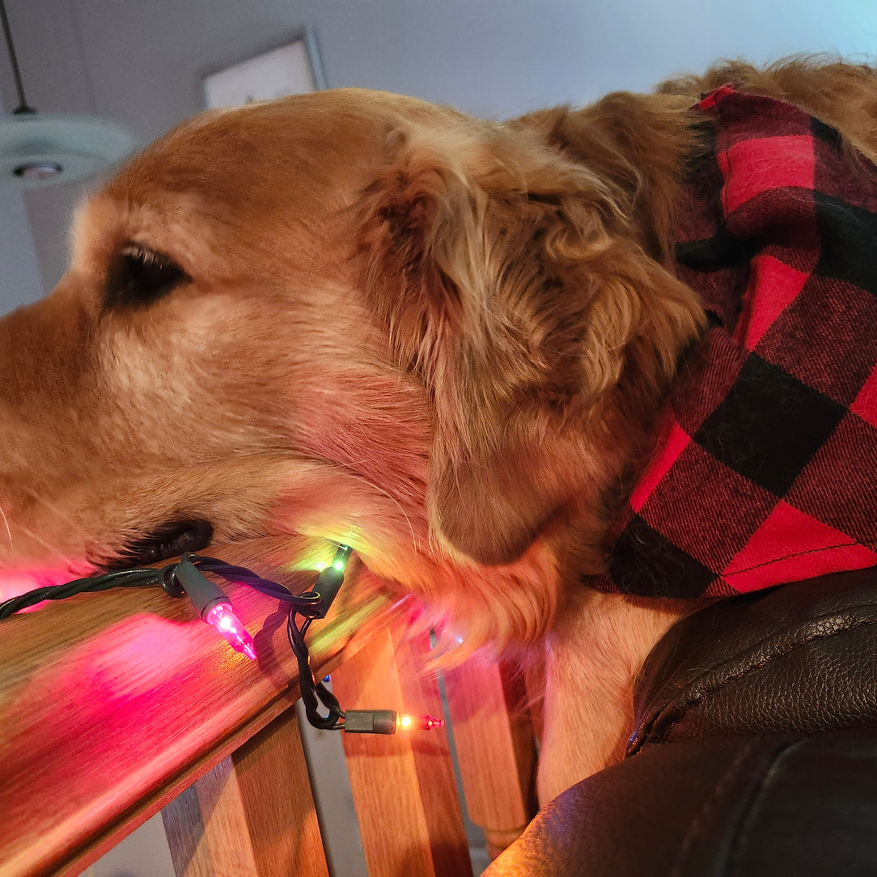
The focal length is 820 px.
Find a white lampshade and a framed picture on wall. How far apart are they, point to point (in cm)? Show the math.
White lampshade: pixel (24, 150), depth ≈ 157.3 cm
Framed picture on wall: pixel (268, 75), depth ≈ 200.9 cm
Offset in the image plane ≈ 49.0 cm
Depth offset = 200.9 − 157.3 = 43.6 cm
Straight-line distance = √(offset in the image plane² + depth offset²) = √(49.0² + 43.6²) = 65.6 cm
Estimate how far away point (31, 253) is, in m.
2.521
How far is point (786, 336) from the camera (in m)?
0.749
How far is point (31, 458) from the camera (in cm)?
80.7
